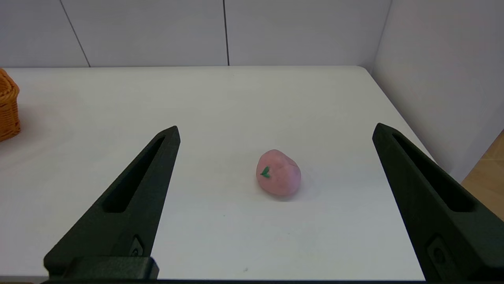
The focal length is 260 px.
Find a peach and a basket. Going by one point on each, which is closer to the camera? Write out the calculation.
Peach: pixel (278, 172), depth ≈ 33.2 cm
Basket: pixel (9, 104), depth ≈ 44.7 cm
Depths: 33.2 < 44.7
Closer: peach
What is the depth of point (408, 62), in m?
0.514
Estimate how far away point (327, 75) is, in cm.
65.8
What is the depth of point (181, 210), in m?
0.342
